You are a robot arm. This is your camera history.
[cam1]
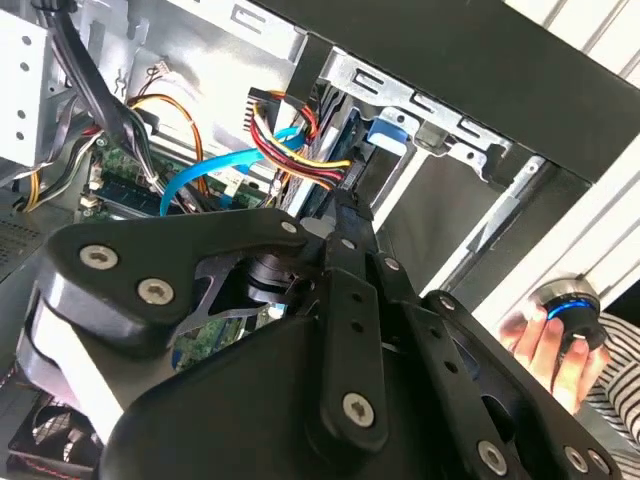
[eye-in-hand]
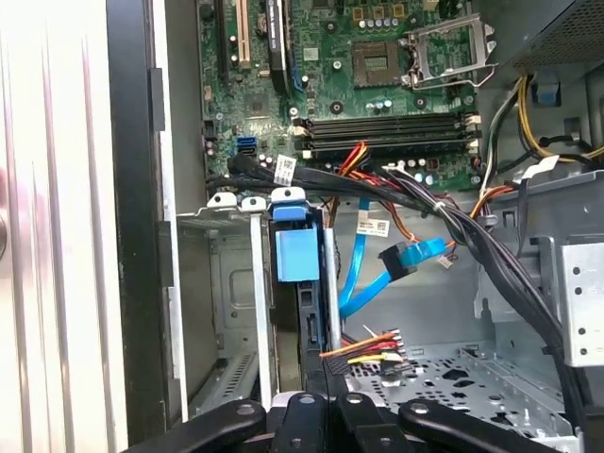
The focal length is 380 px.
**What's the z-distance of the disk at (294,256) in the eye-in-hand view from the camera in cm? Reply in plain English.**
That's 19.1 cm.

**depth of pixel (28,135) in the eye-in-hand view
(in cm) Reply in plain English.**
It's roughly 35.6 cm from the lens.

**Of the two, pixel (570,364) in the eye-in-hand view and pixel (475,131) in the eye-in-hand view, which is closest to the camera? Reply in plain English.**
Closer: pixel (570,364) in the eye-in-hand view

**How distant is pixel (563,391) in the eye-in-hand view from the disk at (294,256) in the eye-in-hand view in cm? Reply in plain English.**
16.9 cm

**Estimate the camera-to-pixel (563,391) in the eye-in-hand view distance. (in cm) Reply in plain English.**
The camera is 20.7 cm from pixel (563,391) in the eye-in-hand view.

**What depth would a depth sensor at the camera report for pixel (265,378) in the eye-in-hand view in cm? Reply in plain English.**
19.2 cm or so.

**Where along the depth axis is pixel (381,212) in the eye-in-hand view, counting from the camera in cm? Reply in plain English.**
The depth is 30.0 cm.

